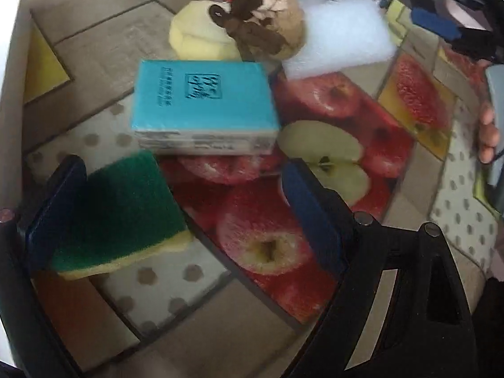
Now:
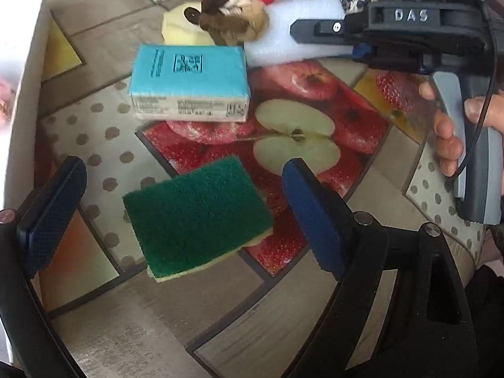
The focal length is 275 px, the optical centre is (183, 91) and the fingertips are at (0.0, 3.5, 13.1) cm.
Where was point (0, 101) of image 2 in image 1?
out of view
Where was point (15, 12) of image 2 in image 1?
out of view
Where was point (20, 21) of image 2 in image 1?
out of view
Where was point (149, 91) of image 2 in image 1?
[158, 125]
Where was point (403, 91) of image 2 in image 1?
[425, 99]
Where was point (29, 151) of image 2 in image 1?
[16, 192]
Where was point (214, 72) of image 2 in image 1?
[235, 98]
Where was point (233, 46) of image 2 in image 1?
[258, 61]
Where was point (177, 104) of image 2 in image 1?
[192, 139]
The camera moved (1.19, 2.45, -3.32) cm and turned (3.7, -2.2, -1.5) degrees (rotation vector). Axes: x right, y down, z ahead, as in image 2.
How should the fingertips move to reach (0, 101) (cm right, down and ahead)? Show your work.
Match in image 1: out of view, so can't triangulate
Depth by eye ≈ 16.0 cm
Right of the camera ≈ -12.7 cm
Down from the camera ≈ 0.7 cm
From the fingertips = (right, down, depth) - fingertips = (-12.7, 0.7, 16.0) - (0.0, 3.5, 13.1) = (-12.7, -2.8, 2.9) cm
Between the fingers? no
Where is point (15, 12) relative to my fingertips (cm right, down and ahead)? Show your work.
Match in image 1: out of view, so can't triangulate
Depth by eye ≈ 23.3 cm
Right of the camera ≈ -17.1 cm
Down from the camera ≈ -7.9 cm
From the fingertips = (right, down, depth) - fingertips = (-17.1, -7.9, 23.3) - (0.0, 3.5, 13.1) = (-17.1, -11.4, 10.2) cm
Between the fingers? no
